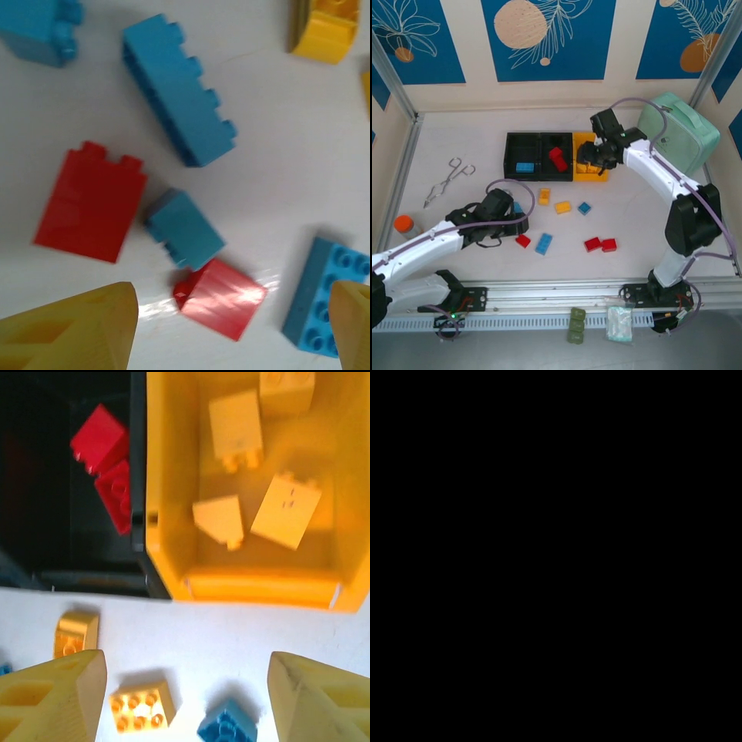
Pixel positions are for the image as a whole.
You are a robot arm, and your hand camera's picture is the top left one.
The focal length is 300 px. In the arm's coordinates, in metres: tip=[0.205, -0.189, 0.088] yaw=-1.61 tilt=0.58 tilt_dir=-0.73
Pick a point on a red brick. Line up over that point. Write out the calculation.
Red brick: pixel (220, 296)
Spot straight below the gripper: (195, 263)
Error right in the image ≈ 0.017 m
Error up in the image ≈ -0.023 m
Image right, in the arm's axes = (cos(yaw), sin(yaw)) = (cos(-1.61), sin(-1.61)) = (-0.039, -0.999)
Image up, in the arm's axes = (-sin(yaw), cos(yaw)) = (0.999, -0.039)
Move = error right × image right + error up × image up = 0.017 × (-0.039, -0.999) + (-0.023) × (0.999, -0.039) = (-0.024, -0.016) m
New position = tip + move = (0.205, -0.189) + (-0.024, -0.016) = (0.181, -0.205) m
Distance to move = √((-0.024)² + (-0.016)²) = 0.029 m
Already lined up (within 0.02 m)? 0.029 ≥ 0.02, so no
